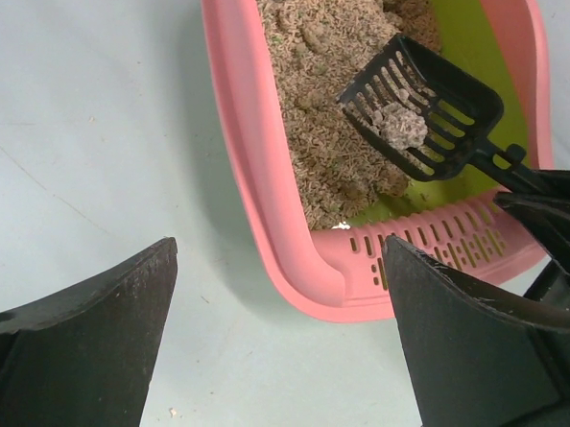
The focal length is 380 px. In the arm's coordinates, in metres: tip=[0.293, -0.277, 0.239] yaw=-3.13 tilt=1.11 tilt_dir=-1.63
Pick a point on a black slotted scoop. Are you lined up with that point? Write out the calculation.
Black slotted scoop: pixel (461, 109)
Spot straight below the gripper: (252, 269)
Offset right in the picture ≈ 0.176 m
Offset up in the picture ≈ 0.131 m
Picture right, in the arm's axes = (cos(yaw), sin(yaw)) = (cos(-3.13), sin(-3.13)) = (-1.000, -0.012)
Picture up, in the arm's axes = (-sin(yaw), cos(yaw)) = (0.012, -1.000)
Move = offset right * picture right + offset up * picture up = 0.176 * (-1.000, -0.012) + 0.131 * (0.012, -1.000) = (-0.174, -0.133) m
Target = tip + move = (0.293, -0.277) + (-0.174, -0.133) = (0.119, -0.410) m
Distance to move = sqrt((-0.174)^2 + (-0.133)^2) = 0.219 m
Lined up (within 0.02 m)? 0.219 >= 0.02, so no
